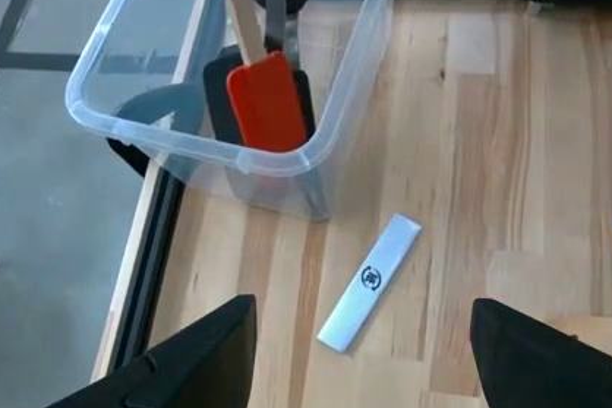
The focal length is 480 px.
Left/right offset of the handle at 248,21 with respect to the end effector?
(1) 0.061 m to the right (2) 0.061 m to the left
(2)
Is the handle at 248,21 higher or lower than the gripper's aim point in the wrist camera, and by what distance?
(1) 0.089 m up (2) 0.089 m down
(1)
Measured only along the gripper's pointing direction, how far away from the fingertips is the handle at 248,21?
(1) 0.639 m (2) 1.026 m (3) 0.398 m (4) 0.248 m
(4)
